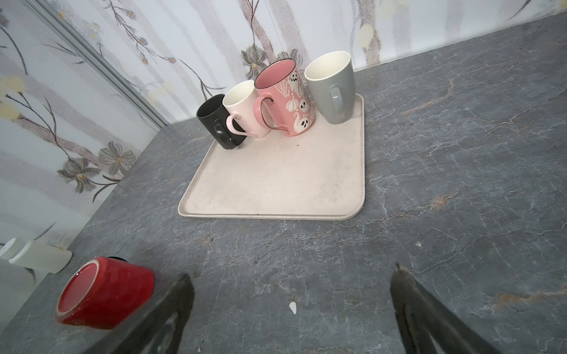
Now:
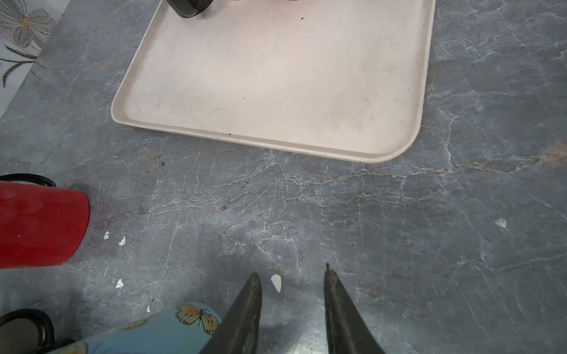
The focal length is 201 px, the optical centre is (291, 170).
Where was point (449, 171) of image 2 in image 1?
[387, 219]
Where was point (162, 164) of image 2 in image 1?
[211, 239]
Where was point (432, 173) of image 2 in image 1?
[378, 221]
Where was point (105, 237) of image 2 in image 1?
hidden
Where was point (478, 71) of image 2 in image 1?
[393, 165]
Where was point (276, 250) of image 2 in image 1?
[291, 285]
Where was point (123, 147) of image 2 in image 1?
[183, 232]
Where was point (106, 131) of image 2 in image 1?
[170, 223]
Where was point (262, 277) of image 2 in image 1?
[283, 306]
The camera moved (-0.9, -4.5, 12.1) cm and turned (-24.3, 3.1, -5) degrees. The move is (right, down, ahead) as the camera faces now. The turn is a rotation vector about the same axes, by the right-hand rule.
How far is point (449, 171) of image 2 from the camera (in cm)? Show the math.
Same point in image 1: (387, 219)
Lens distortion: small
Corrected for the turn = (387, 219) rotated by (24.3, -3.1, 5) degrees = (371, 140)
Parallax in x = 371 - 449 = -78 px
Pixels from centre = 371 - 291 = 80 px
Depth = (focal length · move right - pixels from centre · move ahead) / parallax = (201 · (-0.9) - 80 · 12.1) / (-78) = (-180.9 - 968) / (-78) = -1148.9 / (-78) = 14.7 cm
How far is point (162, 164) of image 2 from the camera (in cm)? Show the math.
Same point in image 1: (211, 239)
Lens distortion: small
Corrected for the turn = (211, 239) rotated by (24.3, -3.1, 5) degrees = (200, 144)
Parallax in x = 200 - 162 = 38 px
Pixels from centre = 200 - 291 = -91 px
Depth = (focal length · move right - pixels from centre · move ahead) / parallax = (201 · (-0.9) - (-91) · 12.1) / 38 = (-180.9 - (-1101.1)) / 38 = 920.2 / 38 = 24.2 cm
